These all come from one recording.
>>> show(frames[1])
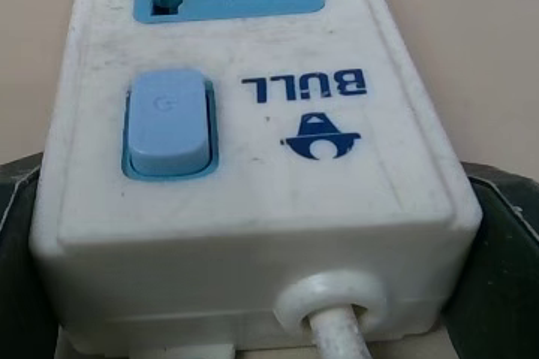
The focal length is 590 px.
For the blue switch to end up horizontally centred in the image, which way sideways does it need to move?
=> Right.
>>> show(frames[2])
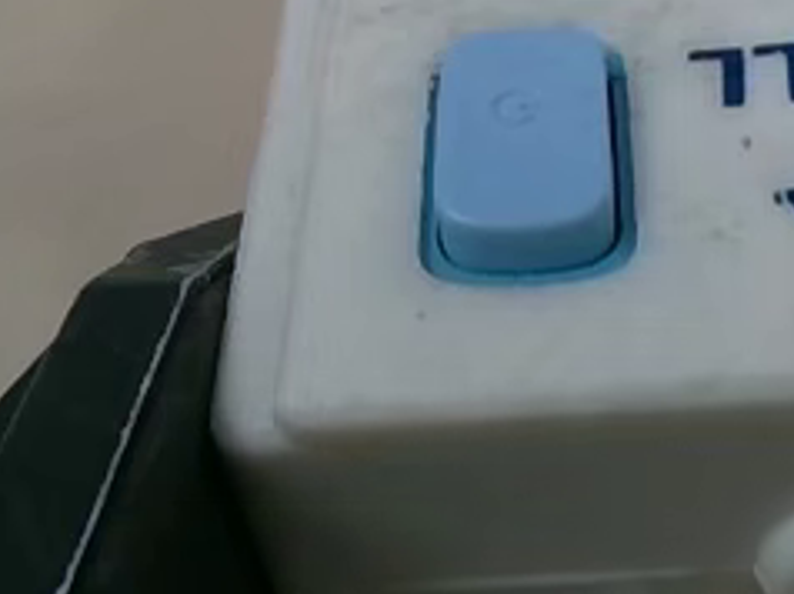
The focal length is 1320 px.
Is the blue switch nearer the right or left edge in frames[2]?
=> Right.
